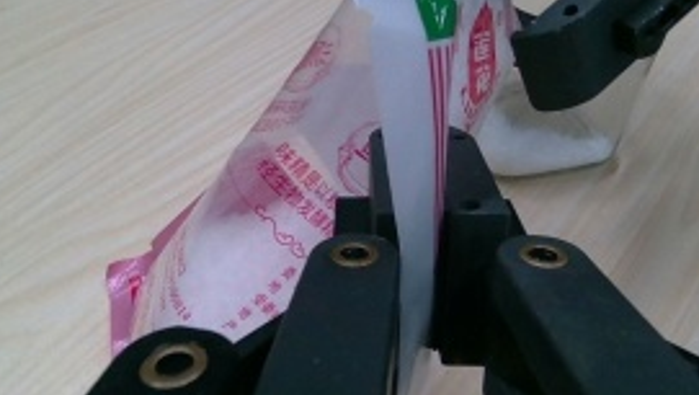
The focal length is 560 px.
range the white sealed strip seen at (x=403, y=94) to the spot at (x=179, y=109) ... 25.8cm
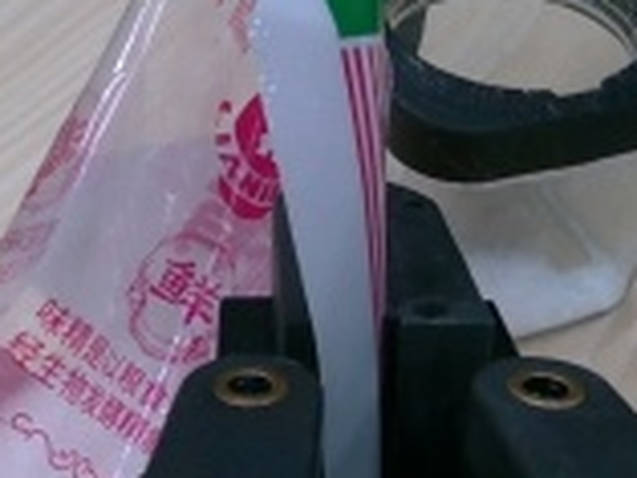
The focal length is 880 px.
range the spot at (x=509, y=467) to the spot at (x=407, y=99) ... 11.8cm
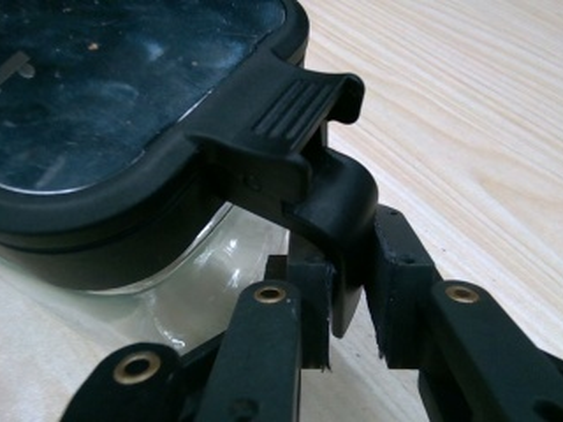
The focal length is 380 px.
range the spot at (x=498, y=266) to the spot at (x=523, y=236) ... 2.1cm
